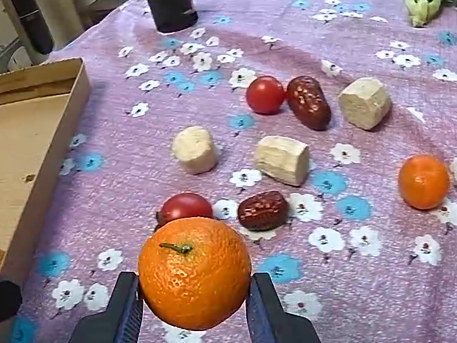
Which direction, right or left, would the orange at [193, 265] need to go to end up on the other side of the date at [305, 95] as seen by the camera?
Right
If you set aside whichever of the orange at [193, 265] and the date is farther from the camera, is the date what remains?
No
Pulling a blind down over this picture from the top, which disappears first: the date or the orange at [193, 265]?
The date
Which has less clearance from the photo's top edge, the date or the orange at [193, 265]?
The date
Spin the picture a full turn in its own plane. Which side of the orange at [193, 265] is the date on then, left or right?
Right
